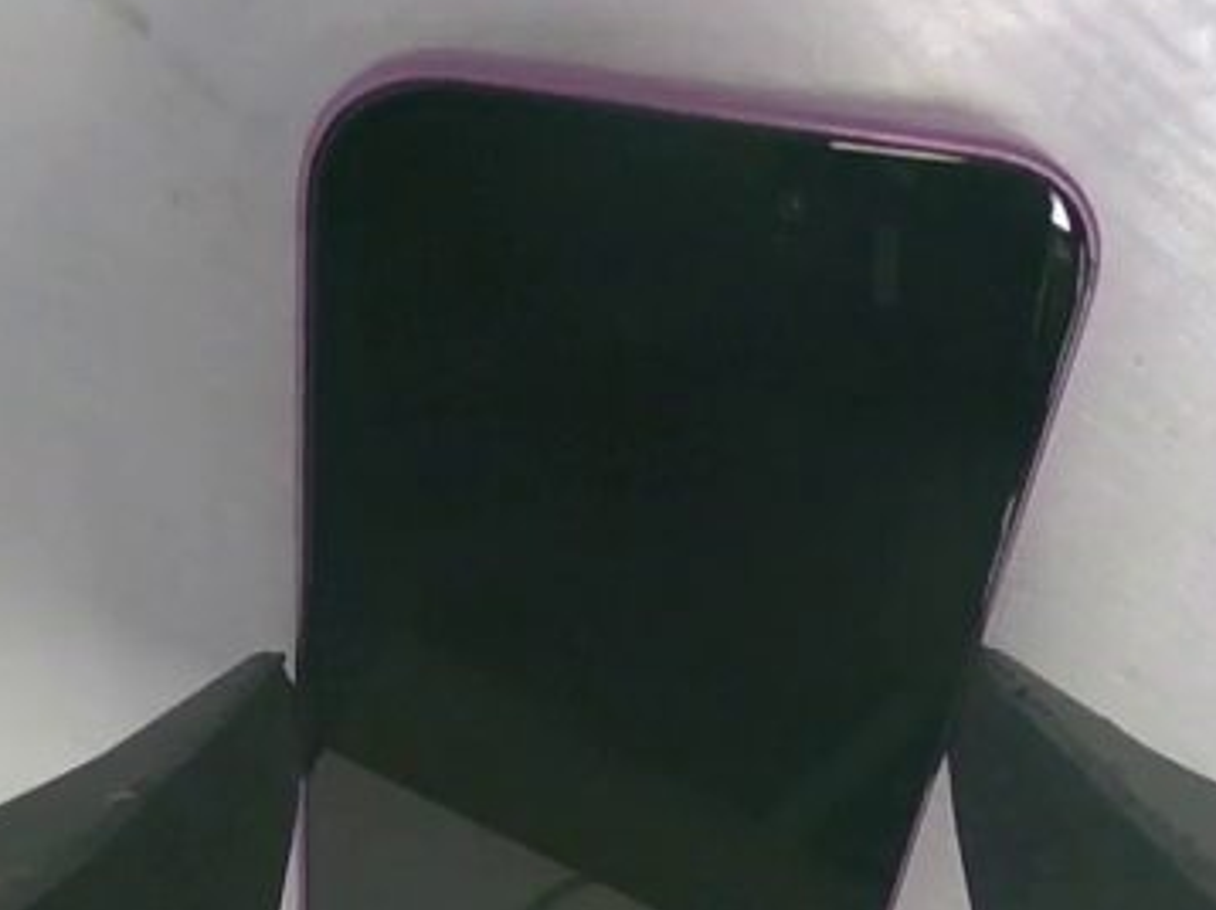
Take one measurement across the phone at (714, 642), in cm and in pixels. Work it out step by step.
Physical span: about 6.9 cm
Endpoints: (302, 581), (961, 679)
Span in pixels = sqrt((961 - 302)^2 + (679 - 581)^2) = 666 px
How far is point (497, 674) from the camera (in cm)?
14.1
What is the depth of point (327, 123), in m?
0.113
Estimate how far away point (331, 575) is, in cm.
13.4
